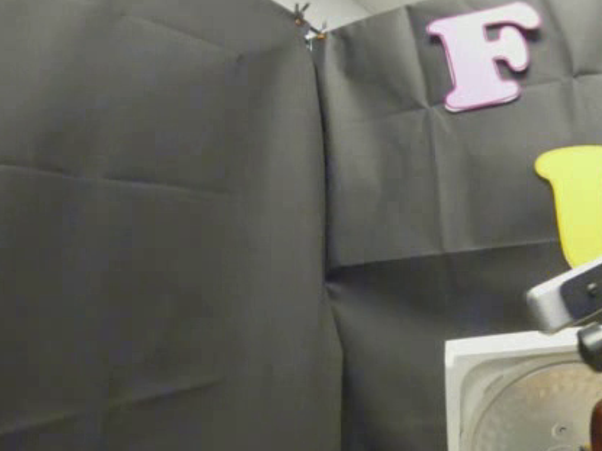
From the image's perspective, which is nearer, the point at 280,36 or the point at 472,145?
the point at 472,145

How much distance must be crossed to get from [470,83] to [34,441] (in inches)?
49.67

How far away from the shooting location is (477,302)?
36.98 inches

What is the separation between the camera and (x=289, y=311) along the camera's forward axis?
1.02 metres

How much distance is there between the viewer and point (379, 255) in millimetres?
1104

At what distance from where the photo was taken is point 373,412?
100.7 centimetres

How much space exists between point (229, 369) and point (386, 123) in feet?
2.63

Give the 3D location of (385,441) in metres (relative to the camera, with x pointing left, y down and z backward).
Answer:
(-0.196, 0.578, -0.973)

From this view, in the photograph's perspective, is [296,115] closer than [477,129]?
No

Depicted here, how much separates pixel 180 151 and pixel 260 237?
279 millimetres

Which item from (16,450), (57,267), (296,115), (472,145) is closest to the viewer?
(16,450)

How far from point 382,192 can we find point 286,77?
18.47 inches

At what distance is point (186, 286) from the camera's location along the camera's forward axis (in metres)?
0.85

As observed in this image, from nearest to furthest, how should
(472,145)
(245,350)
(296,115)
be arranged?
(245,350) → (472,145) → (296,115)

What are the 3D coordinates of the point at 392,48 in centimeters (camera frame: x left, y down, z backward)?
(-25.1, -60.5, -126.6)

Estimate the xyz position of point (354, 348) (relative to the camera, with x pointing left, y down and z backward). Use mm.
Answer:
(-129, 337, -1074)

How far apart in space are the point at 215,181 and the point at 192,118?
0.552 feet

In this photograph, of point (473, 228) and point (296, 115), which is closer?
point (473, 228)

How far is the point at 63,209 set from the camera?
694 millimetres

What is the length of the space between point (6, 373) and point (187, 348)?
34.8cm

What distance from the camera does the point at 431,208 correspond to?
1062 millimetres

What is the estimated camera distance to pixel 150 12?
914 millimetres

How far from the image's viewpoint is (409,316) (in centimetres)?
101.8
